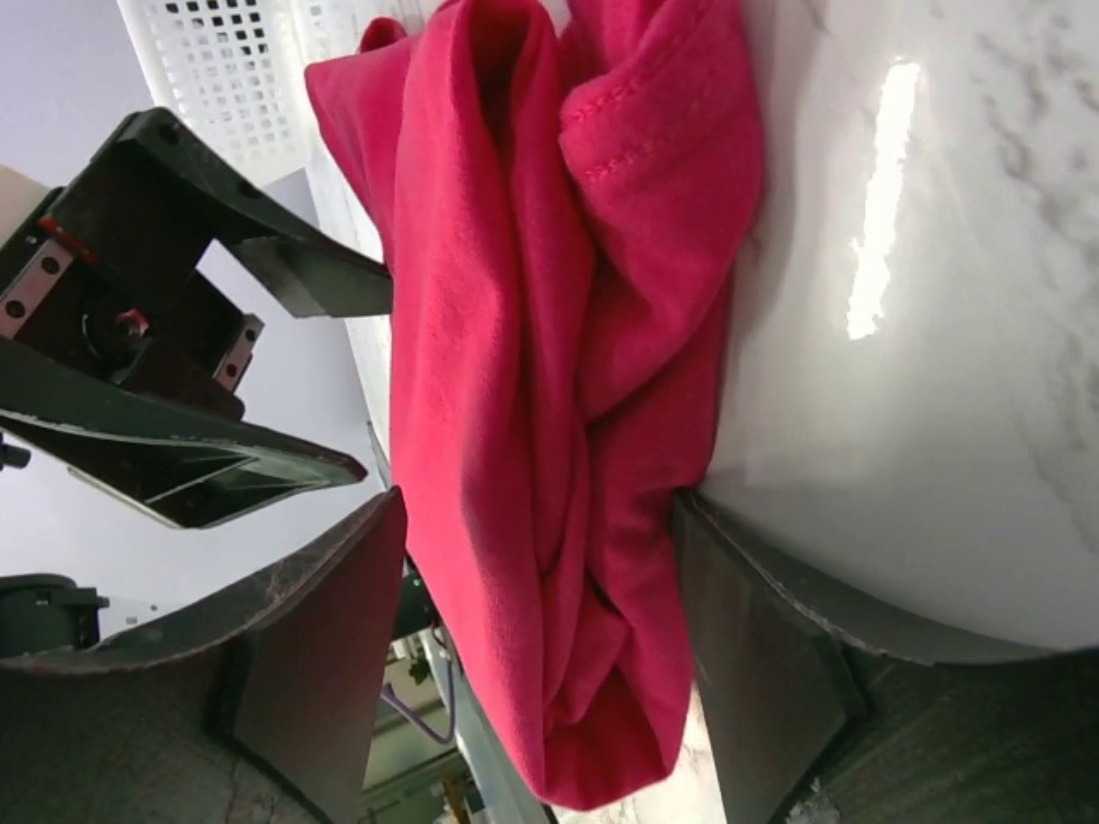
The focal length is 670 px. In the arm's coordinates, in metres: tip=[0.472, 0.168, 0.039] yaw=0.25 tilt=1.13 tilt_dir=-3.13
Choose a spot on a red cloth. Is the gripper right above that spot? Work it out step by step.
Red cloth: at (558, 189)
Where the gripper would land: (537, 507)
Gap right in the image ≈ 0.003 m
Gap up in the image ≈ 0.071 m
Image right, in the arm's axes = (cos(yaw), sin(yaw)) = (cos(0.25), sin(0.25)) = (0.969, 0.247)
Image up, in the arm's axes = (-sin(yaw), cos(yaw)) = (-0.247, 0.969)
Move = gap right × image right + gap up × image up = 0.003 × (0.969, 0.247) + 0.071 × (-0.247, 0.969) = (-0.015, 0.070) m
New position = tip + move = (0.472, 0.168) + (-0.015, 0.070) = (0.457, 0.238) m
Length of the move = √((-0.015)² + 0.070²) = 0.072 m
Lined up (within 0.02 m)? 0.072 ≥ 0.02, so no
